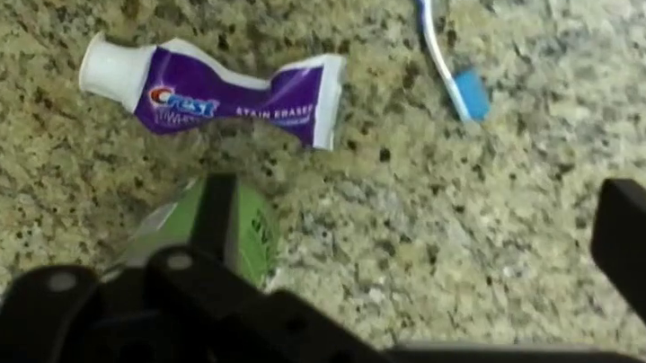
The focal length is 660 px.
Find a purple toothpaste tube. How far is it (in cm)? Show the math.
Pixel: (166, 79)
Endpoints: (78, 77), (337, 103)
Size in pixels = √((337 - 78)² + (103 - 77)²) = 260 px
Actual size ≈ 12.7 cm
Distance = focal length · actual size / size in pixels = 660 · 12.7 / 260 = 32.2 cm
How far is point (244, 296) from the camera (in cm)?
10.1
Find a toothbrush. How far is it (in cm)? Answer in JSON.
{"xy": [465, 86], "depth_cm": 30.8}
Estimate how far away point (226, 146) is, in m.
0.35
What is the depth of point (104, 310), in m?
0.11
